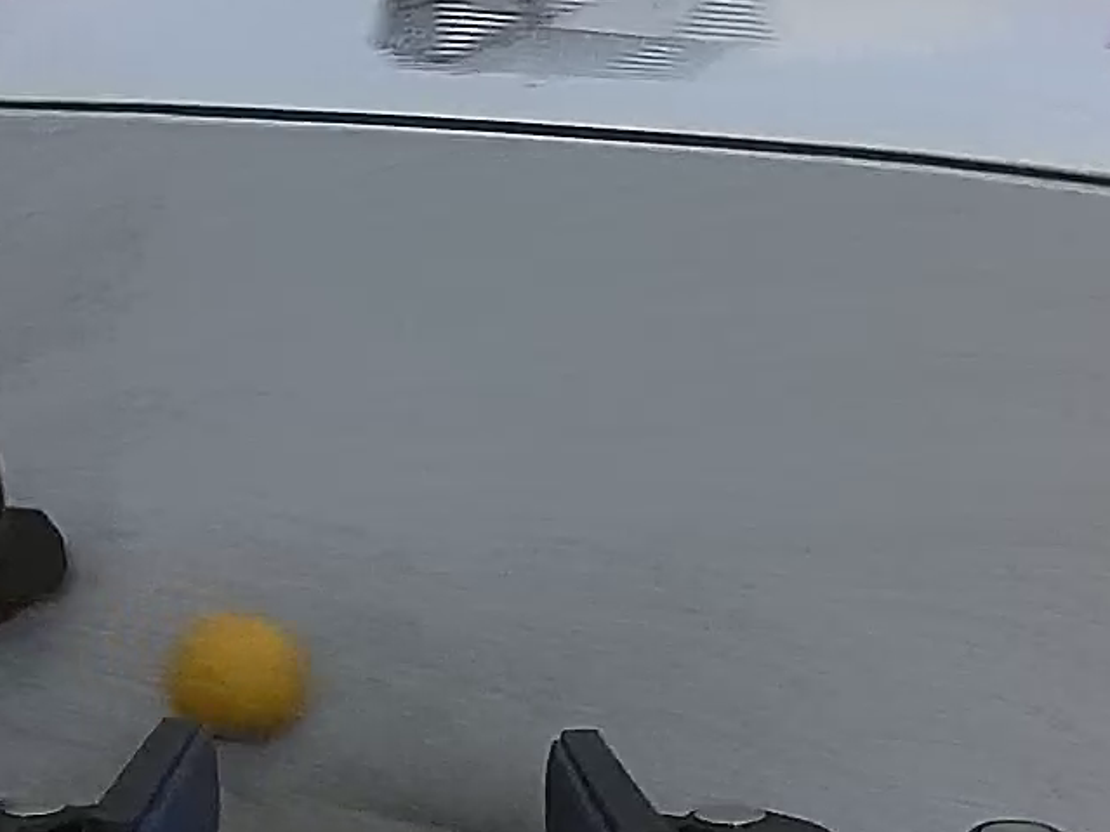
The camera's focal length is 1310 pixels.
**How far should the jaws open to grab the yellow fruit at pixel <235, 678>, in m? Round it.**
0.03m

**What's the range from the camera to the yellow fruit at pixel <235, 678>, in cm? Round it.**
25cm

